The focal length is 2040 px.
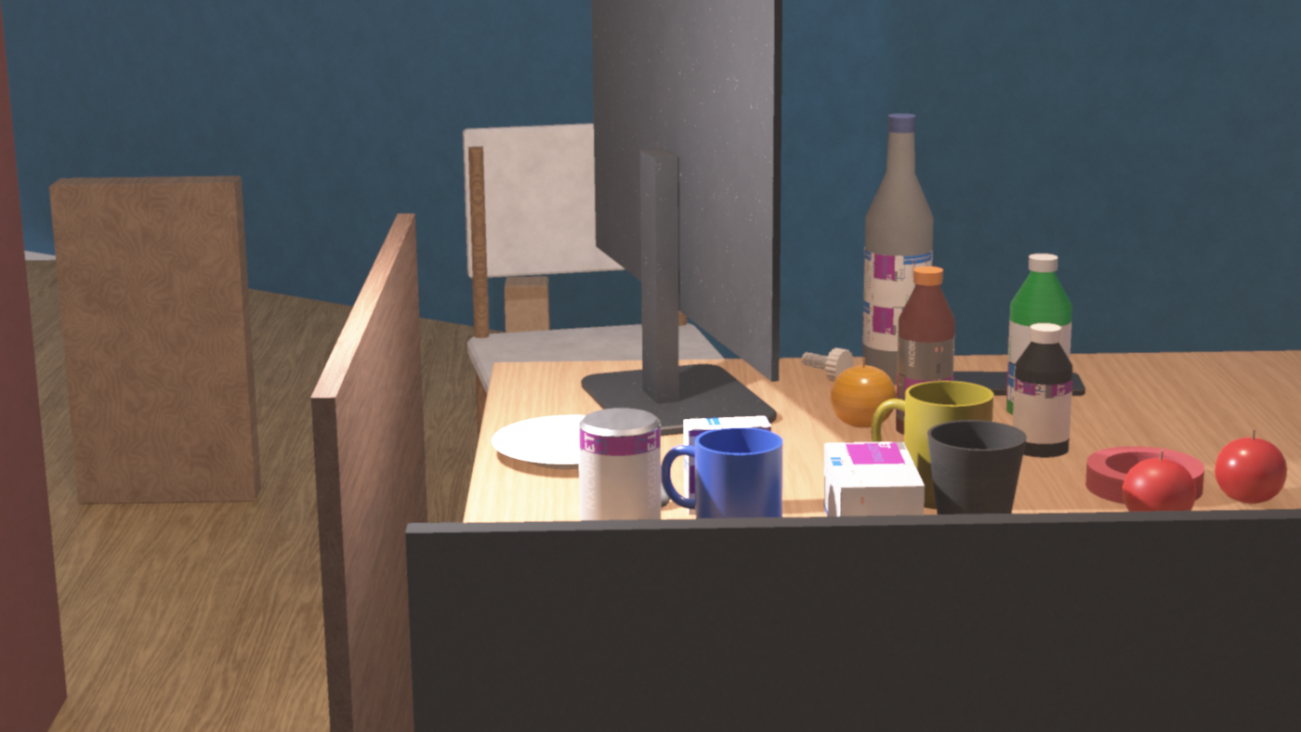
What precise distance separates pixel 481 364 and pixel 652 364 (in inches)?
57.35

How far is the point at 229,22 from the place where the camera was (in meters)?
5.924

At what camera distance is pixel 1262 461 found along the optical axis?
189.8cm

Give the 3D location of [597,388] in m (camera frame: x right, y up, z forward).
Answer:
(-0.060, -0.025, 2.278)

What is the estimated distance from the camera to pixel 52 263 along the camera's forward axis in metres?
6.488

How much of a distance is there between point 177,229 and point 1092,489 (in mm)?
2623

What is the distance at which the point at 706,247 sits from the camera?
2.093 meters

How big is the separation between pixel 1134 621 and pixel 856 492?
0.350 metres

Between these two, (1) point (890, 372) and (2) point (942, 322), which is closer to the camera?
(2) point (942, 322)

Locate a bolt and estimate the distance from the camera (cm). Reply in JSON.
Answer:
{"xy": [831, 362], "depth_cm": 231.1}

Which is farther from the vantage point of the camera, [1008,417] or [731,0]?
[1008,417]

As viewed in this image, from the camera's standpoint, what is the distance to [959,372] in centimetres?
233.6

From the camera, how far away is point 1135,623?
4.941 ft

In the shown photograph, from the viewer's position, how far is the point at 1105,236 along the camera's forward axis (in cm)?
460.2

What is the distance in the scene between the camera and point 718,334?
2.081m

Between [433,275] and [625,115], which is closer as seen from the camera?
[625,115]

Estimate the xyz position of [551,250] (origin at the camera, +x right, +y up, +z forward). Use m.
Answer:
(-0.185, 0.216, 3.814)

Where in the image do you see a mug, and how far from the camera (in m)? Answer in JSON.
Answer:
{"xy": [731, 474], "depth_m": 1.815}

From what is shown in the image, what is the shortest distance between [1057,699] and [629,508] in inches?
18.02
